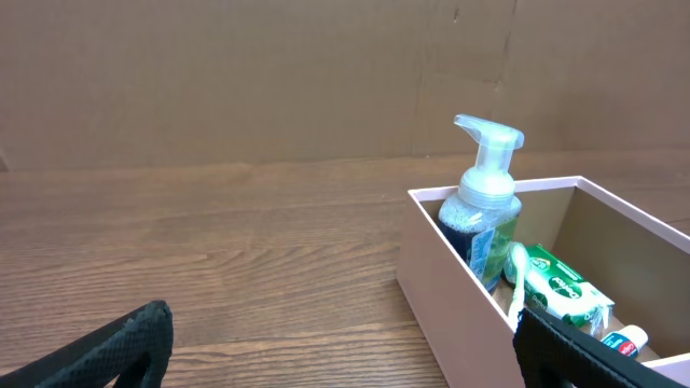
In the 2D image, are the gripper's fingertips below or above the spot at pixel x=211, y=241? below
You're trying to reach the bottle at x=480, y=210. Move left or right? right
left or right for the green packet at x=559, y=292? right
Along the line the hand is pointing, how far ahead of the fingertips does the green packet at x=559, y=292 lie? around 17.1 cm
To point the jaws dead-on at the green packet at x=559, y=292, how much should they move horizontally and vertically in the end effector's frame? 19.0 cm to the right / 14.3 cm down
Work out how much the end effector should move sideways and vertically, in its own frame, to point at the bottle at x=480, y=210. 10.7 cm to the right / 6.1 cm down
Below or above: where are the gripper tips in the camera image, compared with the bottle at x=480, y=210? below
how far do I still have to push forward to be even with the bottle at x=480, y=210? around 17.4 cm
